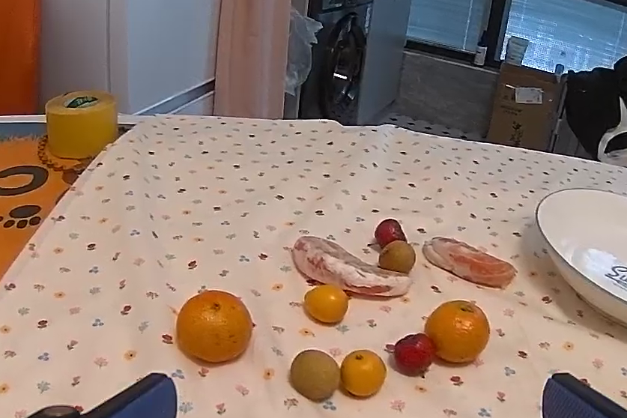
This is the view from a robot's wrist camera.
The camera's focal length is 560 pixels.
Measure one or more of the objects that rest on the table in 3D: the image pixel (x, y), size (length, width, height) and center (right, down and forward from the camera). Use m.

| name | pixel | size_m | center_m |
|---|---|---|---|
| green-brown round fruit | [315, 375] | [0.024, 0.020, 0.020] | [0.000, 0.092, 0.292] |
| orange fruit | [213, 326] | [0.040, 0.027, 0.034] | [-0.057, 0.069, 0.309] |
| orange fruit | [363, 372] | [0.024, 0.016, 0.020] | [0.026, 0.092, 0.297] |
| dark red round fruit | [414, 354] | [0.022, 0.013, 0.019] | [0.057, 0.087, 0.313] |

